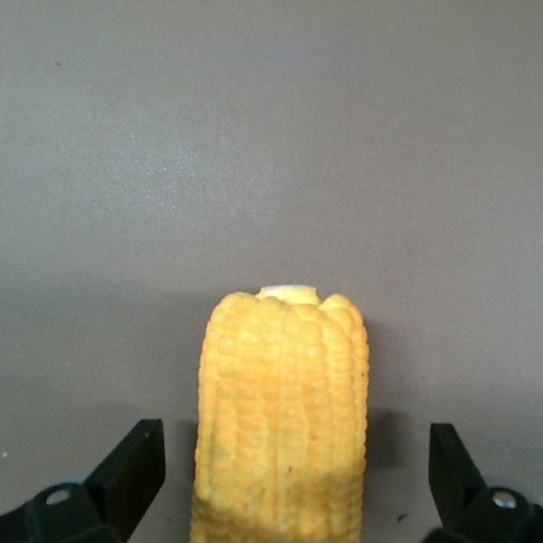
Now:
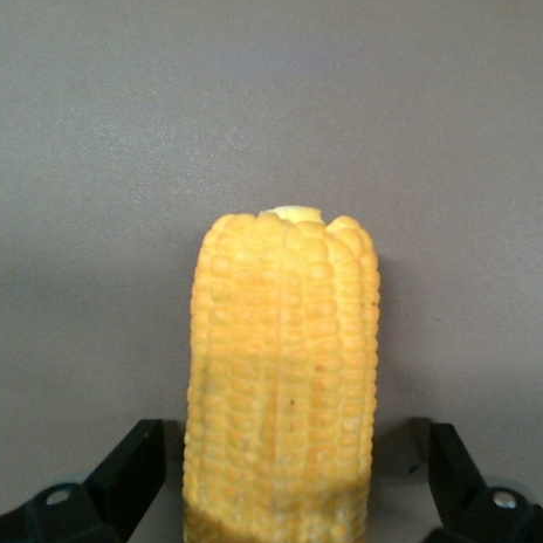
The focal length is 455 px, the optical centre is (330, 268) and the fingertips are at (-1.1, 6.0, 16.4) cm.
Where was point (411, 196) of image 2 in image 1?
[398, 264]
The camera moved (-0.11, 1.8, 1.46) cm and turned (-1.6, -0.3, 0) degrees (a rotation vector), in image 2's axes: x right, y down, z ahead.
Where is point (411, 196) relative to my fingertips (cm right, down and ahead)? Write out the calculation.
Same point in image 1: (398, 264)
Lens distortion: small
Without the rotation = (398, 264) rotated by (1.6, 0.3, 0) degrees = (400, 251)
Disparity in y = 251 − 196 = 55 px
Pixels from centre = 251 − 268 = -17 px
Depth = (focal length × move down − pixels from centre × move ahead) / disparity = (455 × 1.8 − (-17) × 1.46) / 55 = (819 − (-24.82)) / 55 = 843.82 / 55 = 15.3 cm
Right of the camera = (x − centre x) × depth / focal length = (411 − 330) × 15.3 / 455 = 2.7 cm
Down from the camera = (y − centre y) × depth / focal length = (196 − 268) × 15.3 / 455 = -2.4 cm
Offset = (right, down, depth) − fingertips = (2.7, -2.4, 15.3) − (-1.1, 6.0, 16.4) = (3.8, -8.4, -1.1) cm
Would closing now pinch that exact spot? no
